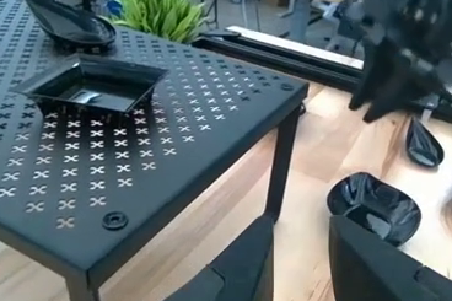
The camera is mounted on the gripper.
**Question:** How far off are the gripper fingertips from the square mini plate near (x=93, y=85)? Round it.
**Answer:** approx 7 inches

